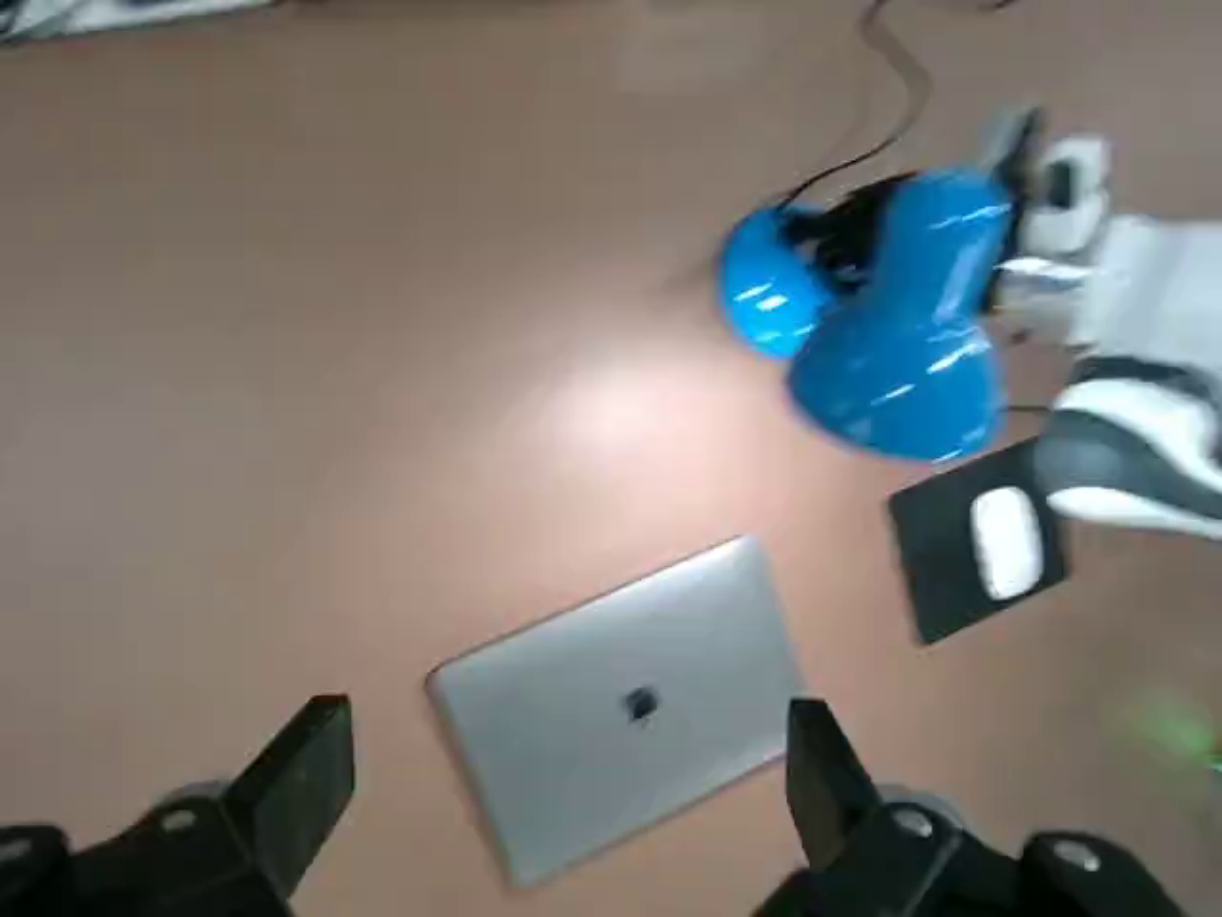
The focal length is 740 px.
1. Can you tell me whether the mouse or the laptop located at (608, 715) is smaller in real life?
mouse
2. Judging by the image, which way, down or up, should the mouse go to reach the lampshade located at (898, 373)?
up
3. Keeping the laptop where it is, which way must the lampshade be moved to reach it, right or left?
left
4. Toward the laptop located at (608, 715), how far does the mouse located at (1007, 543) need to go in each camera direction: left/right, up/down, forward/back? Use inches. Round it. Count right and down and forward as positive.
-16, 5, -4
